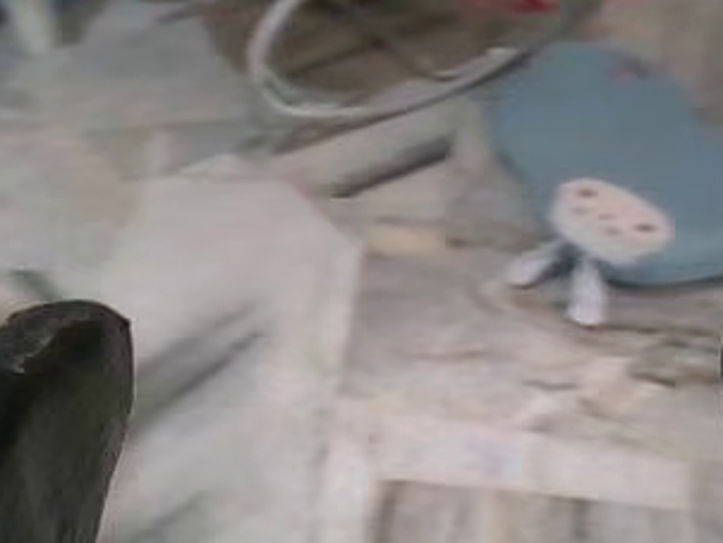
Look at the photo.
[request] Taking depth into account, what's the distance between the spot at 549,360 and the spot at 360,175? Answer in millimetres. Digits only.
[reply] 398
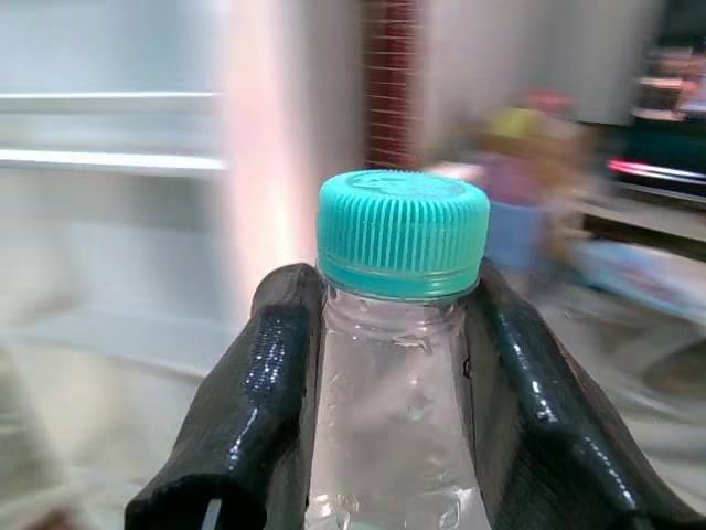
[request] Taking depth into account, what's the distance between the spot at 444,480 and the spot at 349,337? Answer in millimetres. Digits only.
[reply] 40
